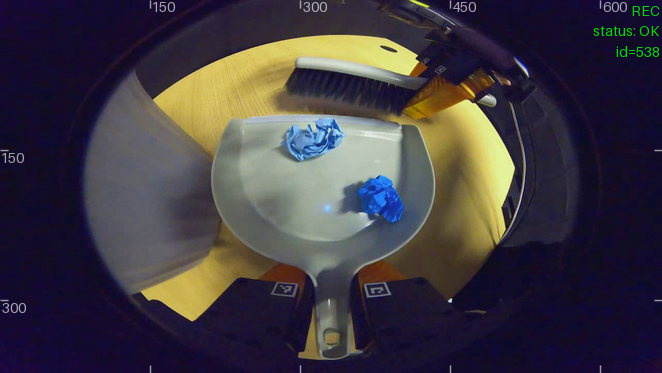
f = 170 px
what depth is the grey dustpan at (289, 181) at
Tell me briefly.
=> Depth: 156 millimeters.
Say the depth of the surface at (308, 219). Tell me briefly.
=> 152 millimeters or so.
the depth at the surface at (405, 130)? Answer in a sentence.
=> The depth is 166 millimeters.
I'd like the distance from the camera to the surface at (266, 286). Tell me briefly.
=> Depth: 72 millimeters.
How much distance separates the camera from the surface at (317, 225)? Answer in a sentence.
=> It's 152 millimeters away.
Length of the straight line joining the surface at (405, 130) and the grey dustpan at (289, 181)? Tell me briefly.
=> About 142 millimeters apart.
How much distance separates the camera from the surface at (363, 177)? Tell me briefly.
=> Looks like 162 millimeters.
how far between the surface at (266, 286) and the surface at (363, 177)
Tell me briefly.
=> Roughly 135 millimeters in a straight line.
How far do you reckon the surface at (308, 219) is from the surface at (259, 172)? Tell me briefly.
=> About 72 millimeters.
